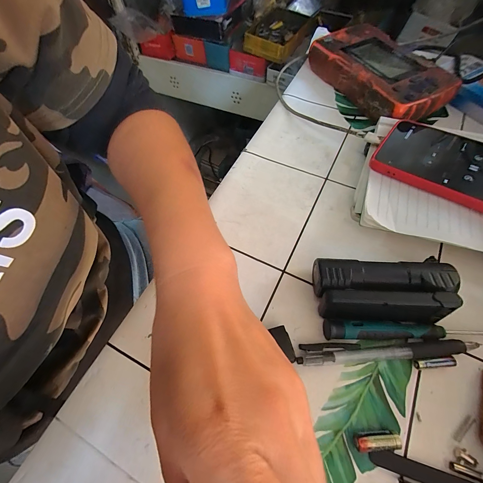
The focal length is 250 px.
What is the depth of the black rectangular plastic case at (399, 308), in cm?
18.3
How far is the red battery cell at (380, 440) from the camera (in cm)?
16.1
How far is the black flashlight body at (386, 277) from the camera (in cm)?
20.0
